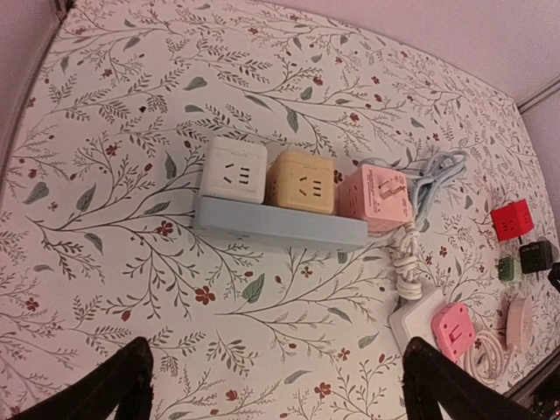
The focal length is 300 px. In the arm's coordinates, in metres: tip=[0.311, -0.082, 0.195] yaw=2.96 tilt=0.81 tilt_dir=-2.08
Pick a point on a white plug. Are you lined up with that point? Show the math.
White plug: pixel (234, 174)
Going straight down, the gripper lands at: (214, 321)
Offset right in the picture: about 0.004 m
Offset up in the picture: about 0.128 m
Picture right, in the arm's axes = (cos(yaw), sin(yaw)) = (cos(2.96), sin(2.96)) = (-0.984, 0.181)
Picture up, in the arm's axes = (-sin(yaw), cos(yaw)) = (-0.181, -0.984)
Move = offset right * picture right + offset up * picture up = 0.004 * (-0.984, 0.181) + 0.128 * (-0.181, -0.984) = (-0.027, -0.125) m
New position = tip + move = (0.311, -0.082) + (-0.027, -0.125) = (0.284, -0.207) m
Length of the move = sqrt((-0.027)^2 + (-0.125)^2) = 0.128 m
Lined up (within 0.02 m)? 0.128 >= 0.02, so no
